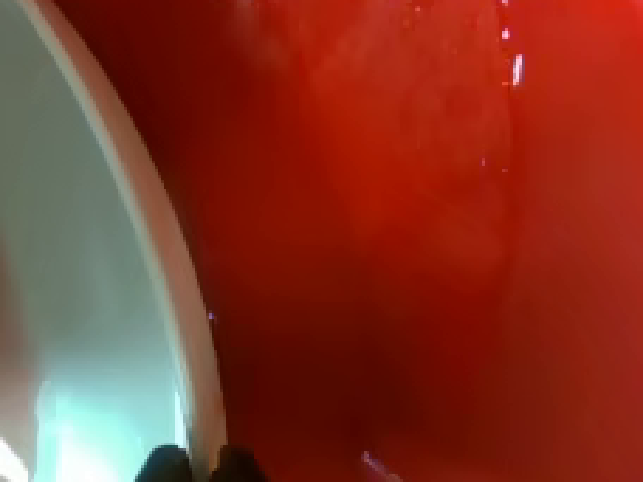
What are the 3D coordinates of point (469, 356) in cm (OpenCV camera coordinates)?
(1.6, 1.3, 10.9)

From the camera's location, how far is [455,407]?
11.1cm

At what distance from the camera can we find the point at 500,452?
0.110 metres

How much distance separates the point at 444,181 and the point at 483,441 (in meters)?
0.030

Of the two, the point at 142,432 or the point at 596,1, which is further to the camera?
the point at 142,432

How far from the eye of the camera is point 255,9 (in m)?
0.112

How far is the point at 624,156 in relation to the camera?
100mm

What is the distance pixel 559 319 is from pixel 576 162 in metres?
0.017

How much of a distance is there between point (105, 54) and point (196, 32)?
0.57 inches

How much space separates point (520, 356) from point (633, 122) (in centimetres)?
2.8

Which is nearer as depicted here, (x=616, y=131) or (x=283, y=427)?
(x=616, y=131)

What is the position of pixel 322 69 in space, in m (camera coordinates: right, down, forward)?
(0.000, -0.021, 0.110)

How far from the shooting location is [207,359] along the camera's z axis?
0.393ft

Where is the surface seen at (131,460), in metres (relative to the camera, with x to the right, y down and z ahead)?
(-0.025, 0.029, 0.121)

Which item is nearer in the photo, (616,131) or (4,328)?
(616,131)

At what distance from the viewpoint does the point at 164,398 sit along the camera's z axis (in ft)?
0.384

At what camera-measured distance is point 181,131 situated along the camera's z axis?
119 millimetres

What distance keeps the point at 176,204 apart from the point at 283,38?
1.05 inches

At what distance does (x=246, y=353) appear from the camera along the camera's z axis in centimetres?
12.0

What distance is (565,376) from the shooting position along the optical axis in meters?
0.106

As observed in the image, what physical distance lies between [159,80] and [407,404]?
0.051 metres
